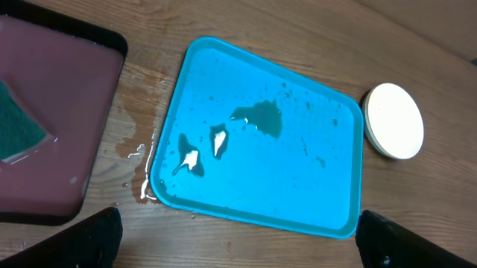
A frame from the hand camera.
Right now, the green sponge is 327 mm from the gripper tips.
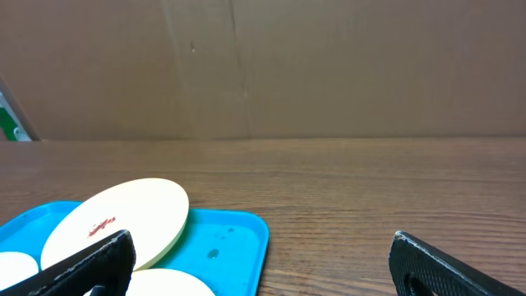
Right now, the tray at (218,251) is 260 mm from the gripper tips.
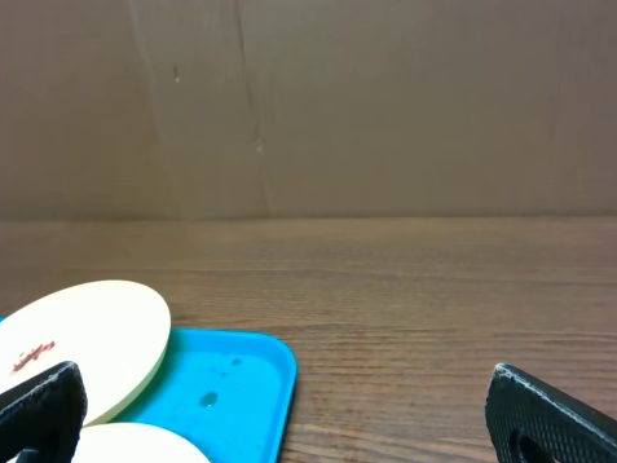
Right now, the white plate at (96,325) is 366 mm from the gripper tips.
